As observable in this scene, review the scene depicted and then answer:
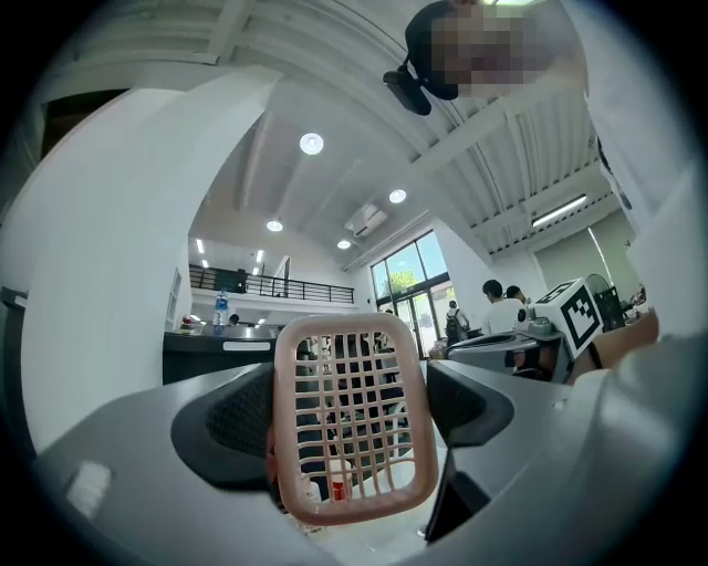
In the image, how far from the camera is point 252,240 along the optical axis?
517.2 cm

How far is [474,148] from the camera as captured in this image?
4.010 feet

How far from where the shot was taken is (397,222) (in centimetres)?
561.0

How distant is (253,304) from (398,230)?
5.401 m

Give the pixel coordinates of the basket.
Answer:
[352,416]

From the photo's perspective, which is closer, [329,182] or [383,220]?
[329,182]

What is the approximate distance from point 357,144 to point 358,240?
3.906m

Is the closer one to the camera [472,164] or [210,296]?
[472,164]

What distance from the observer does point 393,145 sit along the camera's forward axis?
1194mm

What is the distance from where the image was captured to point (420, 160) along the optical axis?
1.373m

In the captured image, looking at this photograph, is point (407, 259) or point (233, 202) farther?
point (407, 259)

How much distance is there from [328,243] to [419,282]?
13.259 ft

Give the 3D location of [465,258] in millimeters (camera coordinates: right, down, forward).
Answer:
(3293, -722, 4332)

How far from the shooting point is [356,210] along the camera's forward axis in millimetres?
5547

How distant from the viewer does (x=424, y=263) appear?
564.2 cm

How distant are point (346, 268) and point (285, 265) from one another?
268.3 cm

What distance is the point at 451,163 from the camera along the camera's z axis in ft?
4.710

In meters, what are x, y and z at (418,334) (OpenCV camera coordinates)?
(2.267, 1.781, 5.382)
